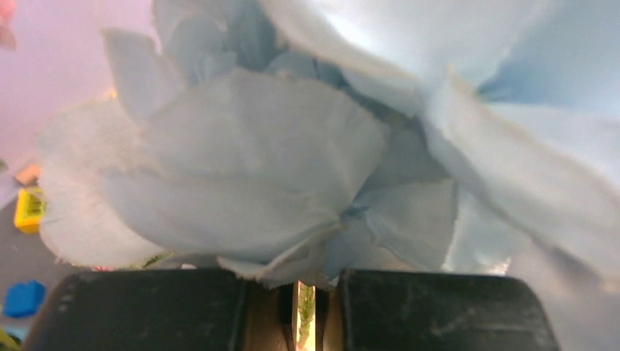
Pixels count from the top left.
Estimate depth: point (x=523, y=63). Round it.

Somewhere near 6 cm.

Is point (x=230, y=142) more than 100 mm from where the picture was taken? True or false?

false

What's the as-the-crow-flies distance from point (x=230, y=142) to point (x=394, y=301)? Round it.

5 cm

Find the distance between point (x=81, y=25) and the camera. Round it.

Depth: 53 cm.

